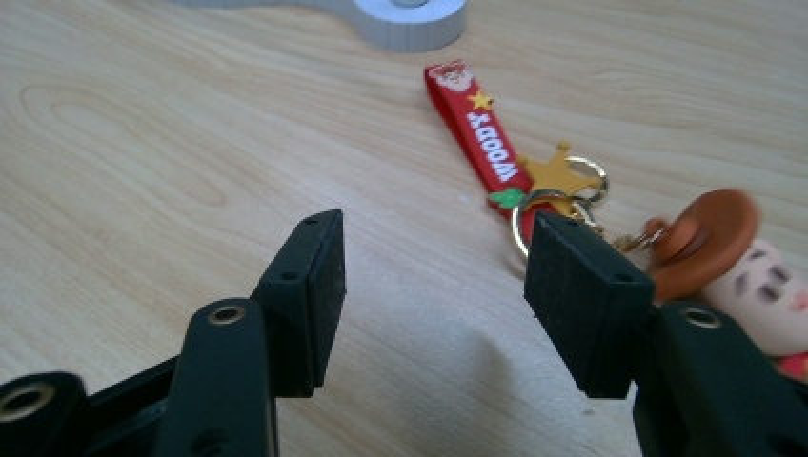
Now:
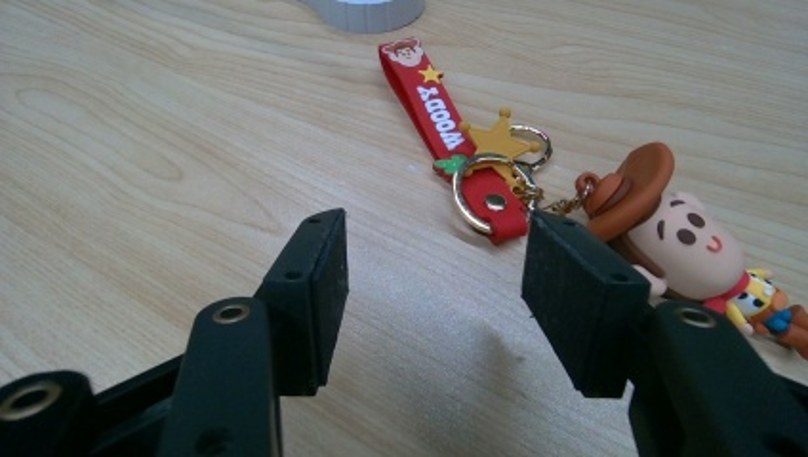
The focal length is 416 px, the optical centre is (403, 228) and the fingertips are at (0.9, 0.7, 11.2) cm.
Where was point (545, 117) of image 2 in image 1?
[597, 147]
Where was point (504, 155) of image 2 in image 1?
[562, 191]
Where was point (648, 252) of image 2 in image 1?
[724, 307]
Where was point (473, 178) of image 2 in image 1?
[530, 213]
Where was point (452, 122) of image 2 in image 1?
[504, 152]
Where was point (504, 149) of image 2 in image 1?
[562, 185]
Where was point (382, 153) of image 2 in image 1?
[431, 182]
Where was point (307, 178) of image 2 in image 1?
[355, 206]
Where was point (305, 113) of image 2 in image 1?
[350, 136]
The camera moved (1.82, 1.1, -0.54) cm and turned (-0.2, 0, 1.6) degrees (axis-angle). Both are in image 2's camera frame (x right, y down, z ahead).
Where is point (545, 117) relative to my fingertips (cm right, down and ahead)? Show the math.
In image 1: (597, 147)
Lens distortion: small
With the camera's turn undone = (597, 147) rotated by (0.2, 0, -1.6) degrees = (595, 140)
Disparity in x = 595 − 545 = 50 px
Pixels from centre = 595 − 403 = 192 px
Depth = (focal length × move right − pixels from centre × move ahead) ÷ disparity = (416 × 1.82 − 192 × (-0.54)) ÷ 50 = (757.12 − (-103.68)) ÷ 50 = 860.8 ÷ 50 = 17.2 cm
Right of the camera = (x − centre x) × depth ÷ focal length = (545 − 403) × 17.2 ÷ 416 = 5.9 cm
Down from the camera = (y − centre y) × depth ÷ focal length = (117 − 228) × 17.2 ÷ 416 = -4.6 cm
From the fingertips = (right, down, depth) − fingertips = (5.9, -4.6, 17.2) − (0.9, 0.7, 11.2) = (5.0, -5.3, 6.0) cm
If I closed now, would that point be between the fingertips? no
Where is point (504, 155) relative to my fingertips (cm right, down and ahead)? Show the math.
In image 1: (562, 191)
Lens distortion: small
With the camera's turn undone = (562, 191) rotated by (0.2, 0, -1.6) degrees = (561, 185)
Disparity in x = 561 − 504 = 57 px
Pixels from centre = 561 − 403 = 158 px
Depth = (focal length × move right − pixels from centre × move ahead) ÷ disparity = (416 × 1.82 − 158 × (-0.54)) ÷ 57 = (757.12 − (-85.32)) ÷ 57 = 842.44 ÷ 57 = 14.8 cm
Right of the camera = (x − centre x) × depth ÷ focal length = (504 − 403) × 14.8 ÷ 416 = 3.6 cm
Down from the camera = (y − centre y) × depth ÷ focal length = (155 − 228) × 14.8 ÷ 416 = -2.6 cm
From the fingertips = (right, down, depth) − fingertips = (3.6, -2.6, 14.8) − (0.9, 0.7, 11.2) = (2.7, -3.3, 3.6) cm
If I closed now, would that point be between the fingertips? no
